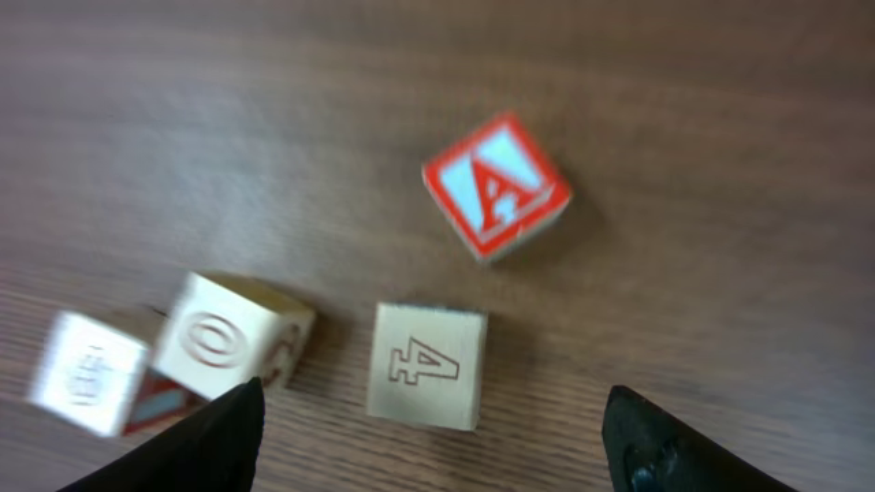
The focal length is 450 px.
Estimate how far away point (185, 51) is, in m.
0.18
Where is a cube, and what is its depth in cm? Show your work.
Location: (429, 340)
Endpoints: (421, 424), (432, 308)
Span in pixels = √((432 − 421)² + (424 − 308)²) = 117 px
Real span ≈ 3.1 cm
Distance from the camera = focal length × real span ÷ span in pixels = 450 × 3.1 ÷ 117 = 11.9 cm
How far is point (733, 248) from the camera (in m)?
0.14
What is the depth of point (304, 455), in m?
0.15
